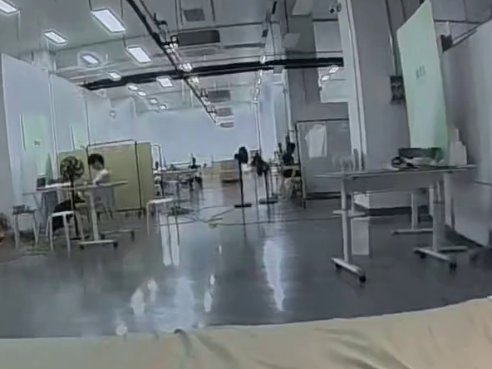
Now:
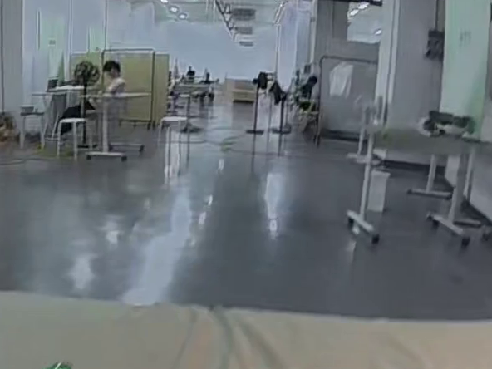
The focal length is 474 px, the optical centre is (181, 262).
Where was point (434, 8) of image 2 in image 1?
[392, 55]
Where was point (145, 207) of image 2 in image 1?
[142, 286]
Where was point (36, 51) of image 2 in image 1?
[23, 152]
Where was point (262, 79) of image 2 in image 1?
[242, 153]
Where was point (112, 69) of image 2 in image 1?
[96, 161]
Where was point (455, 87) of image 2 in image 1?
[420, 123]
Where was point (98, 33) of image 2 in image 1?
[81, 131]
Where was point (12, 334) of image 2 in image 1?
out of view
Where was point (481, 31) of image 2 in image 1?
[433, 62]
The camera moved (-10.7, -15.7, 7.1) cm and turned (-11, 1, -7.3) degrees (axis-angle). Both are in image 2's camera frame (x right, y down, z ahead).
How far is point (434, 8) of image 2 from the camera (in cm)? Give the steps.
Match in image 1: (392, 55)
Lens distortion: too large to triangulate
Estimated depth ≈ 473.7 cm
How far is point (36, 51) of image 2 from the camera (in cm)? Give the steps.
Match in image 1: (23, 152)
Lens distortion: too large to triangulate
Estimated depth ≈ 636.4 cm
